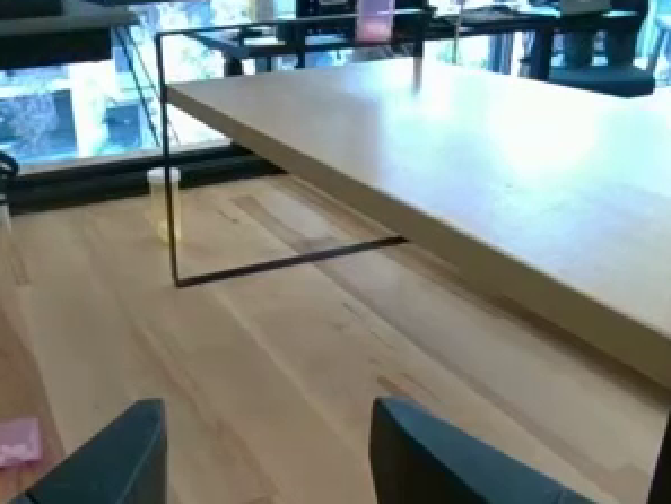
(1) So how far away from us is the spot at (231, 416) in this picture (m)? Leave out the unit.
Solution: 0.384
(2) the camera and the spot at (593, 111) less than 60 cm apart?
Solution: yes
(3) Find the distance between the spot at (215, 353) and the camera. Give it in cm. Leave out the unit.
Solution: 44.6
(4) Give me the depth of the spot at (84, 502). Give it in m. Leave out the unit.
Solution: 0.068
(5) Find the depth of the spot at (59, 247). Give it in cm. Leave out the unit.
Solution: 59.7
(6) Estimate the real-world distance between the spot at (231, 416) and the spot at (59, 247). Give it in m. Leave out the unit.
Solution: 0.294
